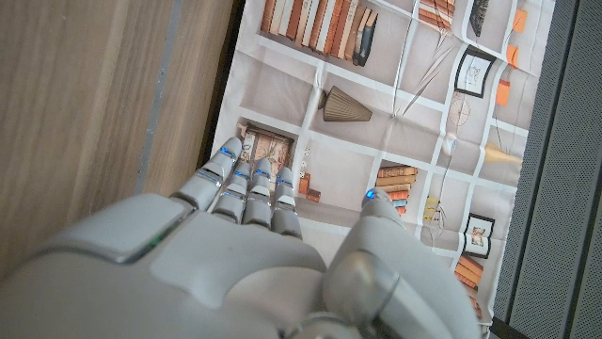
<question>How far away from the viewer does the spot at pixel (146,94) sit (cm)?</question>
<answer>21.3 centimetres</answer>
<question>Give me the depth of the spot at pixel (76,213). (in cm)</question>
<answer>15.9 centimetres</answer>
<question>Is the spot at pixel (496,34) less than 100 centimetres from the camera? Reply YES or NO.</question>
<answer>YES</answer>
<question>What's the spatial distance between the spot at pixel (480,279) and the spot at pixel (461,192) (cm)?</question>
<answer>24.2 centimetres</answer>
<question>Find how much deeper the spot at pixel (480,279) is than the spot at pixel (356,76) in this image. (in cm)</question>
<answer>10.0 centimetres</answer>
